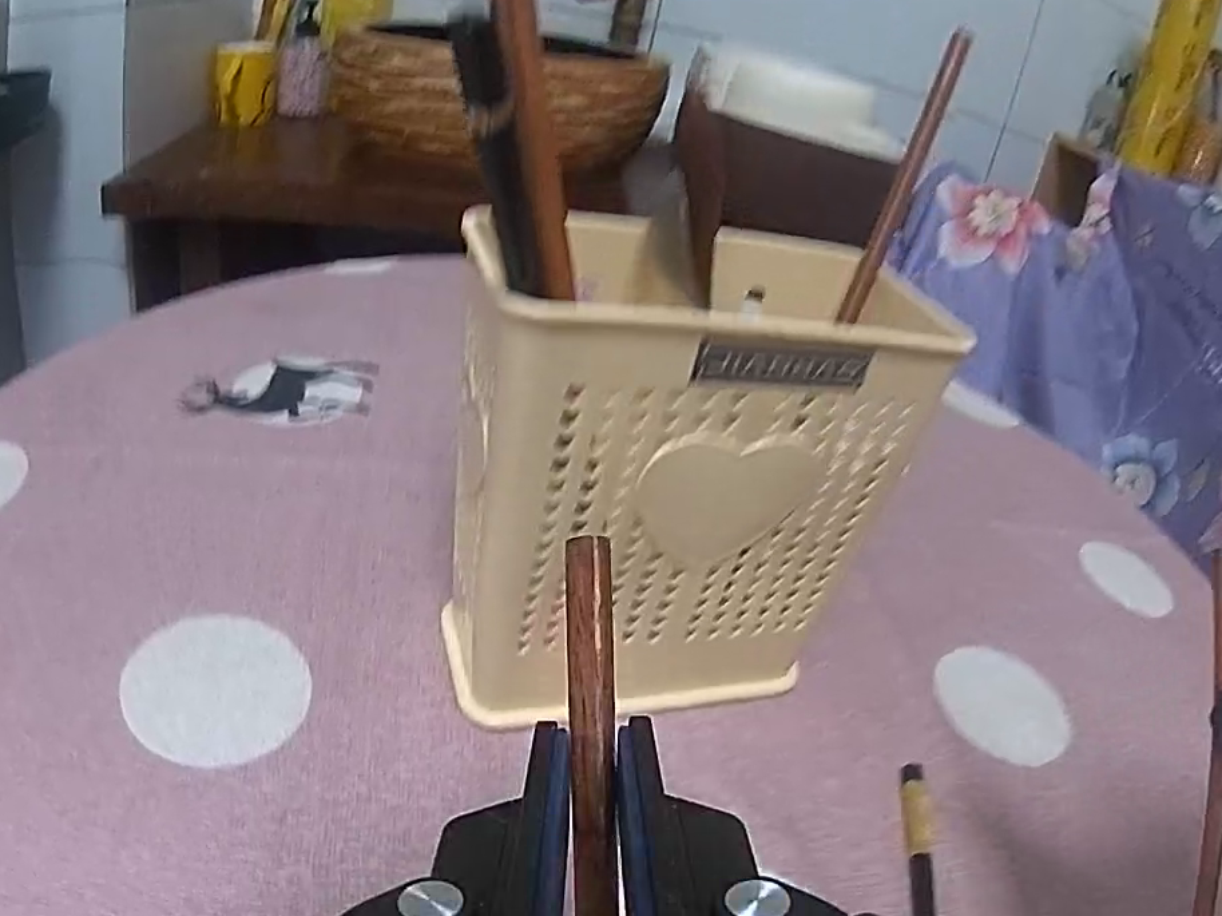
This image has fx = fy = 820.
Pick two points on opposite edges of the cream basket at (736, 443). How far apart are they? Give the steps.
Actual size ~ 16.7 cm
Edges: (695, 703), (719, 233)
Size in the image = sqrt((719 - 695)**2 + (703 - 233)**2) = 471 px
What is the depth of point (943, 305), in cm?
78.0
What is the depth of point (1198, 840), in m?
0.275
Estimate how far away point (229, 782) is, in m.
0.236
